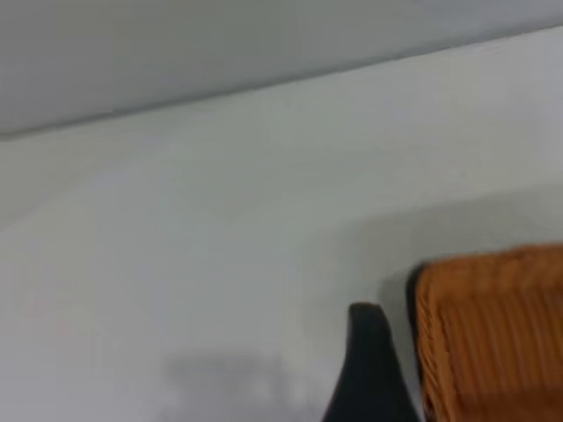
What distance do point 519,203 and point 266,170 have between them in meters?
0.31

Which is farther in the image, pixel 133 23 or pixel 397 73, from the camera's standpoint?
pixel 397 73

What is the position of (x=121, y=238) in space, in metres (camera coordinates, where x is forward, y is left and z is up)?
(0.666, 0.204, -0.026)

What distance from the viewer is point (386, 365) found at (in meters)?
0.10

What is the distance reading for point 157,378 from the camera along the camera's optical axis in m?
0.62

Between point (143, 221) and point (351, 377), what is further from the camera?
point (143, 221)

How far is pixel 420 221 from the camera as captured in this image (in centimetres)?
67.5

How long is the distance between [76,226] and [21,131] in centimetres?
15.1

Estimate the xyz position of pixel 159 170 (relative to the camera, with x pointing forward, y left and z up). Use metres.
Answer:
(0.693, 0.164, 0.061)

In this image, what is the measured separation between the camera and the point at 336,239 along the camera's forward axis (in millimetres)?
678

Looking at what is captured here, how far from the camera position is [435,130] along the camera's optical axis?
69.1 centimetres

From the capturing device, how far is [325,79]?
29.11 inches

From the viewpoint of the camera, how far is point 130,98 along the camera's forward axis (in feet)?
2.23

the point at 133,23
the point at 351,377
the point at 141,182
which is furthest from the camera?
the point at 141,182

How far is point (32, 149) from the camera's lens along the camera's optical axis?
27.28 inches

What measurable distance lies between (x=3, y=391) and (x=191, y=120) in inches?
15.37

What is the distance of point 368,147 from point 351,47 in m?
0.13

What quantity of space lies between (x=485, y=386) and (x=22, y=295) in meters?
0.52

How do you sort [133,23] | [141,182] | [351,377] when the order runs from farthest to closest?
1. [141,182]
2. [133,23]
3. [351,377]

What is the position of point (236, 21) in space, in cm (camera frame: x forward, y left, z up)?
(57.5, 5.4, 20.8)

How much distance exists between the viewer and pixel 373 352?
102mm

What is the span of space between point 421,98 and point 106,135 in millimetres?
412
